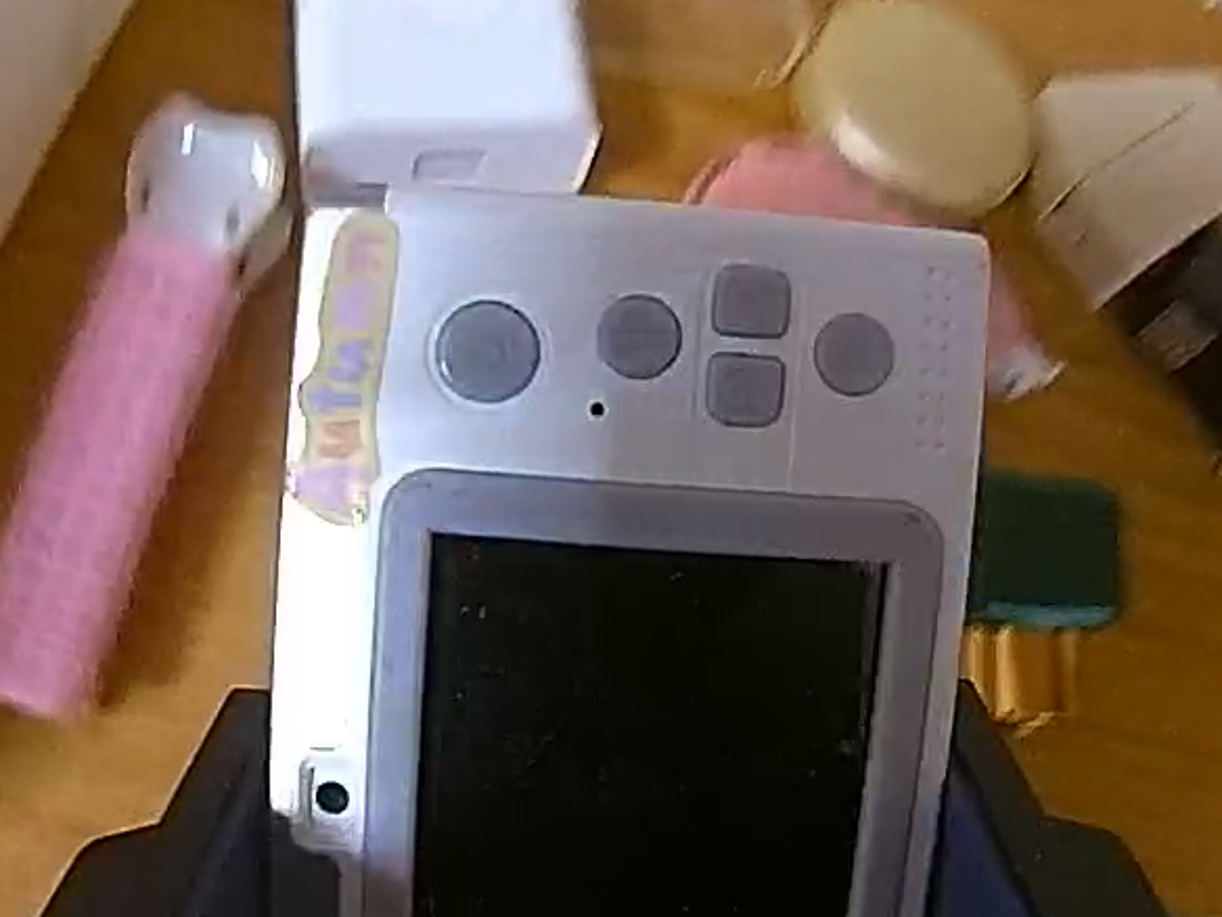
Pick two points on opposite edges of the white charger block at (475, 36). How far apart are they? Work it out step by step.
Real span ~ 5.2 cm
Edges: (295, 45), (579, 32)
Span in the image = sqrt((579 - 295)**2 + (45 - 32)**2) = 284 px
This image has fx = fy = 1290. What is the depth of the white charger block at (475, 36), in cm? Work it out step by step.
Depth = focal length * real span / span in the image = 1290 * 5.2 / 284 = 23.6 cm
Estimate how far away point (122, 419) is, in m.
0.20
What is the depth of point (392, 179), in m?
0.23
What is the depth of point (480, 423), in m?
0.10
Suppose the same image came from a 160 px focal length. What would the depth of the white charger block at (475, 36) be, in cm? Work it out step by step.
Depth = focal length * real span / span in the image = 160 * 5.2 / 284 = 2.9 cm
